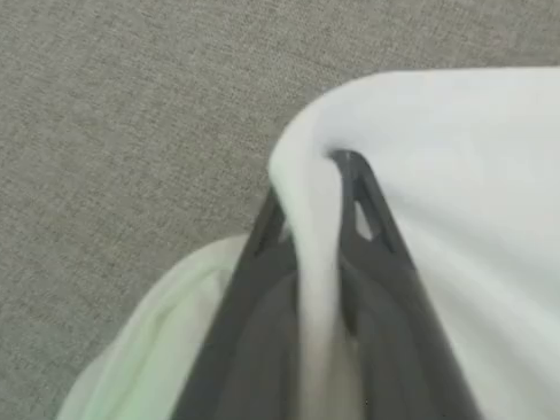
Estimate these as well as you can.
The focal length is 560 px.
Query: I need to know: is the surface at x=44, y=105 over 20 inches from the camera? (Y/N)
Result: N
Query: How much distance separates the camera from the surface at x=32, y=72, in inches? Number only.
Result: 7.3
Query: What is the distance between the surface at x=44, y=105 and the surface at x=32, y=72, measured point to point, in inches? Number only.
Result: 0.6
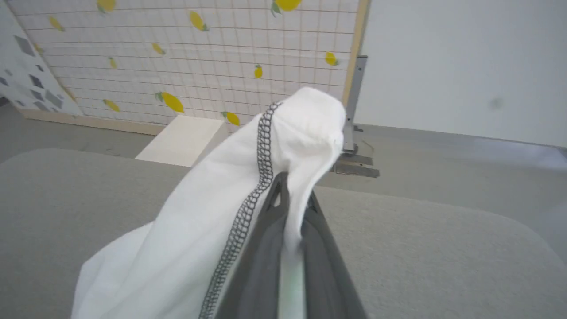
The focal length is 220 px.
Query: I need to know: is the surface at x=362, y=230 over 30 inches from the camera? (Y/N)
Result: N
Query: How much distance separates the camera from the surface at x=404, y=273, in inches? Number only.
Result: 10.5
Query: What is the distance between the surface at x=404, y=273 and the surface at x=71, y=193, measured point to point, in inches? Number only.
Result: 21.1
